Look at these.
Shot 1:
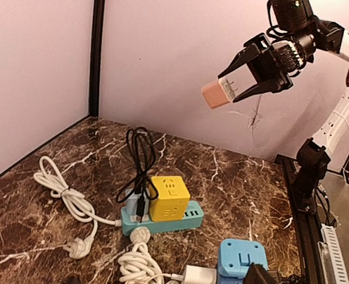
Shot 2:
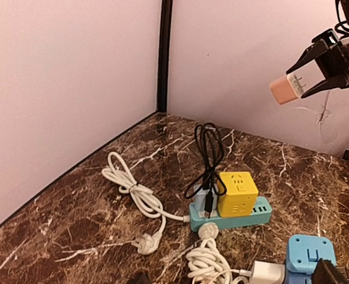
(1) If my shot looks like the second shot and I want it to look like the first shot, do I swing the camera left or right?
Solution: right
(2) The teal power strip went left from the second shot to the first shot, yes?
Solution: yes
